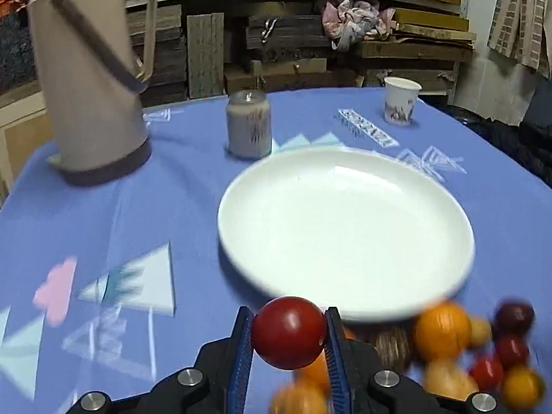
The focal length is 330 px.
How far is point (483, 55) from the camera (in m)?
1.369
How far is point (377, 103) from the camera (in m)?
0.676
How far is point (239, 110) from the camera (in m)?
0.417
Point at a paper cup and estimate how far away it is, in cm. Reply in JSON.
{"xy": [401, 100], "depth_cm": 54.9}
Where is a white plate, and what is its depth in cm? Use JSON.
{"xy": [344, 240], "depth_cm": 32.3}
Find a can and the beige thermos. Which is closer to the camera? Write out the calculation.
Can: at (248, 129), depth ≈ 43.2 cm
Beige thermos: at (86, 76), depth ≈ 32.8 cm
Compare the depths: 32.8 < 43.2
Closer: beige thermos
